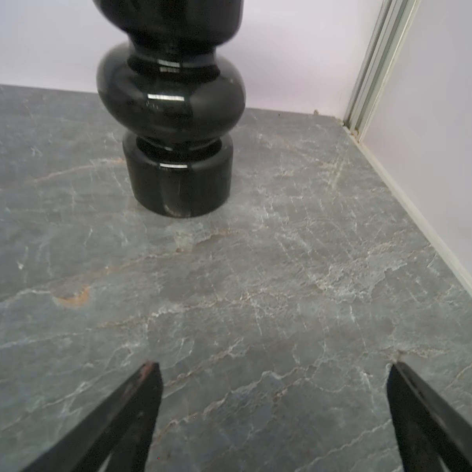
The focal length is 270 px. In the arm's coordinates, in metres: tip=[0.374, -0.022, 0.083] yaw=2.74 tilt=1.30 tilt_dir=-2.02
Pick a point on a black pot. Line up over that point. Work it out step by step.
Black pot: pixel (173, 123)
Going straight down, the gripper lands at: (254, 432)
Offset right in the image: about -0.070 m
Offset up in the image: about 0.137 m
Image right, in the arm's axes = (cos(yaw), sin(yaw)) = (cos(2.74), sin(2.74)) = (-0.920, 0.391)
Image up, in the arm's axes = (-sin(yaw), cos(yaw)) = (-0.391, -0.920)
Move = offset right * image right + offset up * image up = -0.070 * (-0.920, 0.391) + 0.137 * (-0.391, -0.920) = (0.011, -0.153) m
New position = tip + move = (0.374, -0.022) + (0.011, -0.153) = (0.385, -0.175) m
Distance to move = sqrt(0.011^2 + (-0.153)^2) = 0.153 m
Lined up before moving (within 0.02 m)? 0.153 >= 0.02, so no
